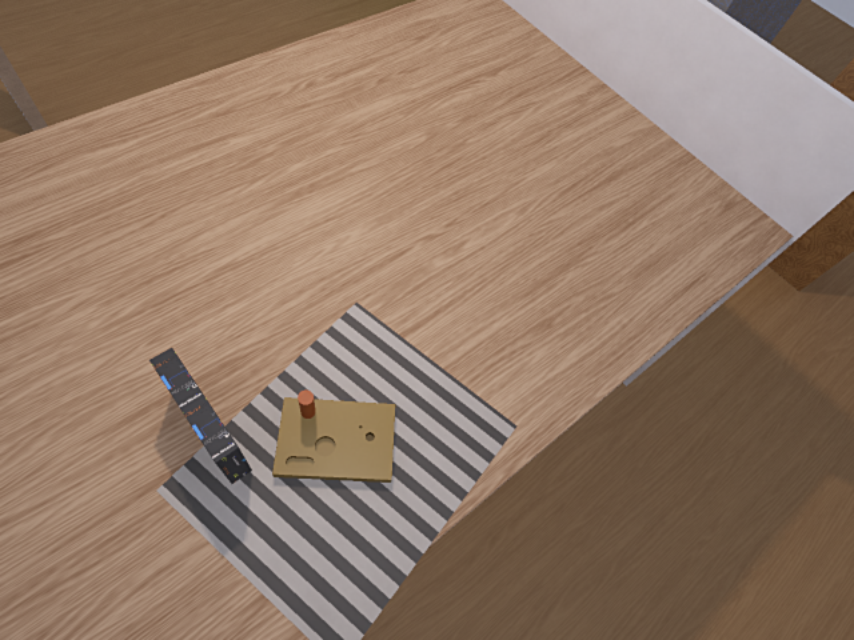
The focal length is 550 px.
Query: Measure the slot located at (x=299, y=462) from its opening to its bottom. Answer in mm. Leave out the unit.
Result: 9
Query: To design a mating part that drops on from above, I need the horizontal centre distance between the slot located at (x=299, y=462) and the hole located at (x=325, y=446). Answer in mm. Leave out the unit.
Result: 48
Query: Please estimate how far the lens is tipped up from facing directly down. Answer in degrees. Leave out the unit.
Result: 30
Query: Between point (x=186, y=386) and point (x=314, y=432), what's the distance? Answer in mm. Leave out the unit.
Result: 220
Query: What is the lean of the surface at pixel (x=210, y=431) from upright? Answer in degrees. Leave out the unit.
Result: 90
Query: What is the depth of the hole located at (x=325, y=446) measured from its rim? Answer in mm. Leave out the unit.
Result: 10
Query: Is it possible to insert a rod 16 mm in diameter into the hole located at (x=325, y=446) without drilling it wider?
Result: yes
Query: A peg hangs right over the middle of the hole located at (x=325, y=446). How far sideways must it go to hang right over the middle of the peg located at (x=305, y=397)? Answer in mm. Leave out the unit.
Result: 68
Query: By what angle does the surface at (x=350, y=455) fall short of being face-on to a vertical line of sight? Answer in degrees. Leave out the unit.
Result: 0
